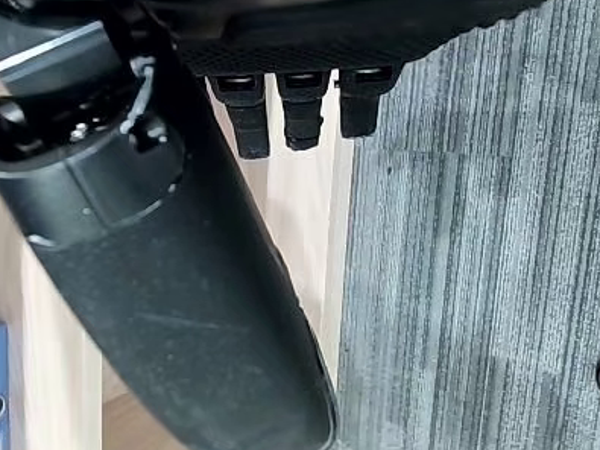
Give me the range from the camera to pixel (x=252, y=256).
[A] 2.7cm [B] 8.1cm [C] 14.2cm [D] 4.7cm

B

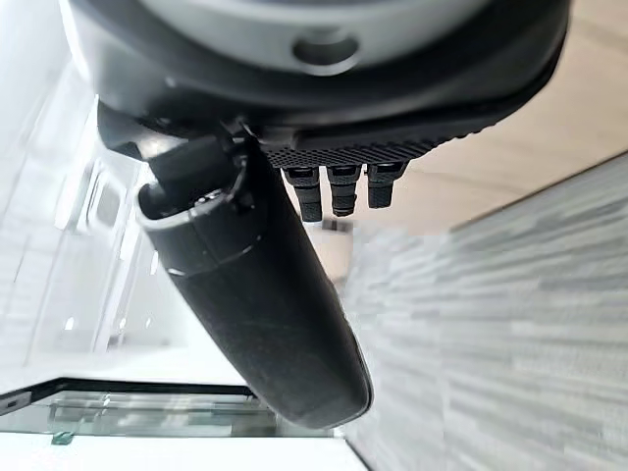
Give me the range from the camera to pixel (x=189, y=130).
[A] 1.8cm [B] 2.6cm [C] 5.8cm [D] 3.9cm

C

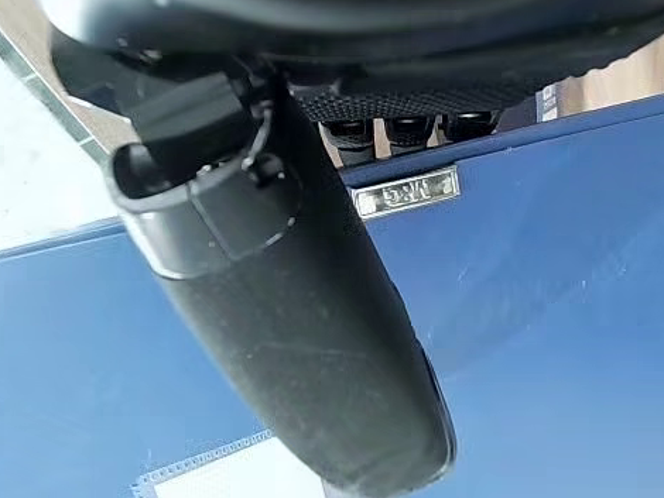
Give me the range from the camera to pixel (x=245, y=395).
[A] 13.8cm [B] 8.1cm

B

